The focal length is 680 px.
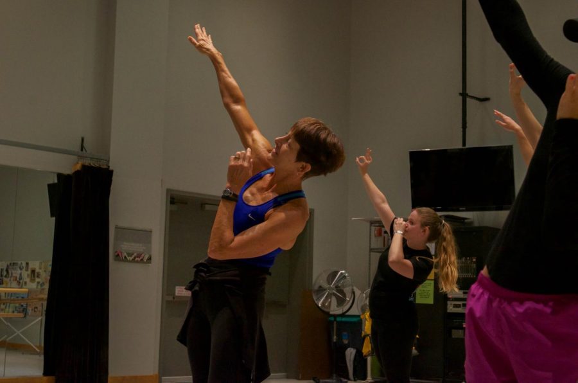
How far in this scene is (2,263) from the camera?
645cm

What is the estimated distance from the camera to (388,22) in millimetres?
9781

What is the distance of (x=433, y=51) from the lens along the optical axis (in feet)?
30.2

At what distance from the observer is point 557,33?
7.98 m

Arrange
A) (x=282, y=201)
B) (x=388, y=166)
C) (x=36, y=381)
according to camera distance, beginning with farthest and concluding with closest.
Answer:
(x=388, y=166) > (x=36, y=381) > (x=282, y=201)

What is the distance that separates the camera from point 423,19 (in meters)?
9.40

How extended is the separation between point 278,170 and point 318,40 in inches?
288

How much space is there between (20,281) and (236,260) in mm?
4548

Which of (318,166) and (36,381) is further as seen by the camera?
(36,381)

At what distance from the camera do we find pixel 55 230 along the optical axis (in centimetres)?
669

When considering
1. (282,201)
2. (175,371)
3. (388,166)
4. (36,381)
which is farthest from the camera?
(388,166)

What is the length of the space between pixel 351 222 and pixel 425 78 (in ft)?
7.32

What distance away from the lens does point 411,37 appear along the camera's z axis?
31.1 feet

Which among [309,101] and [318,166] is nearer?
[318,166]

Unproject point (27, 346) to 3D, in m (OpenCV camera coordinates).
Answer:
(-2.46, 1.45, 6.44)

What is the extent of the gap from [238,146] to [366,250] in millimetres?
2383

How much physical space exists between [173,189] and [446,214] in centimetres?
320

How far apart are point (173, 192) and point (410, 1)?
14.5 feet

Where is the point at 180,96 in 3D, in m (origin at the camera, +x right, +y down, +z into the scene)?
(-1.26, -1.11, 7.96)

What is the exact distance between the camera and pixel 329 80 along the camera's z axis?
32.0ft

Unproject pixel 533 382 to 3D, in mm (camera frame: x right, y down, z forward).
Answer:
(509, 398, 1423)

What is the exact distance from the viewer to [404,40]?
376 inches

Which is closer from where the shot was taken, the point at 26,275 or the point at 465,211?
the point at 26,275
